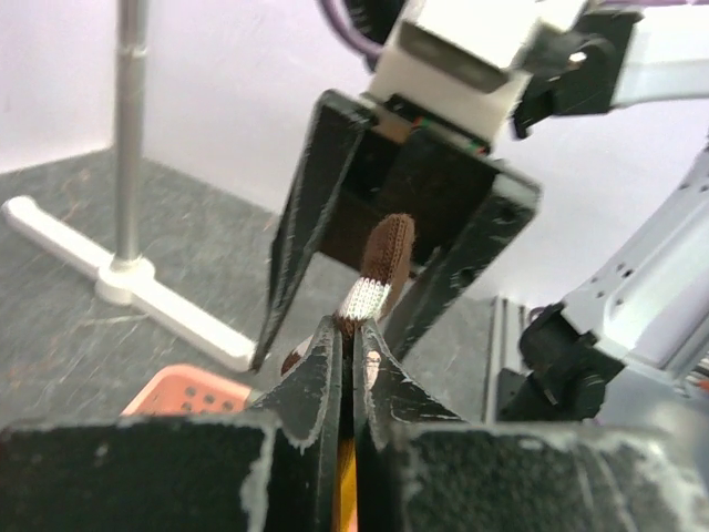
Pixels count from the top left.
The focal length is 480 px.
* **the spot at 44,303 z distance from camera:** 48cm
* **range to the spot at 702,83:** 31cm
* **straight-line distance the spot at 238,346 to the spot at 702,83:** 43cm
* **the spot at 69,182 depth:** 70cm
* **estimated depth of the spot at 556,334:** 46cm
